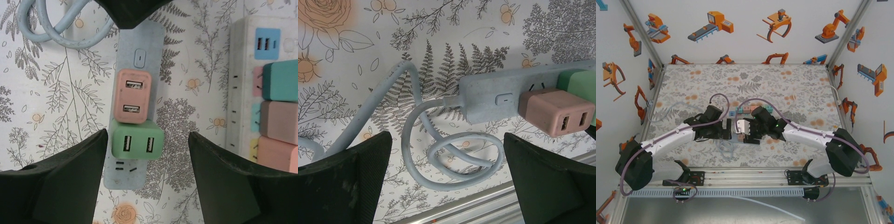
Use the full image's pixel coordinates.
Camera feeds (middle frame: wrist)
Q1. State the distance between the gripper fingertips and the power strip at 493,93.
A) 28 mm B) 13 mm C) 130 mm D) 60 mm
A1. D

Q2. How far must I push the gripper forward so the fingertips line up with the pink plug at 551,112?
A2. 11 mm.

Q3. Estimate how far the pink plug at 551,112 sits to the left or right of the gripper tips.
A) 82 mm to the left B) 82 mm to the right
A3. B

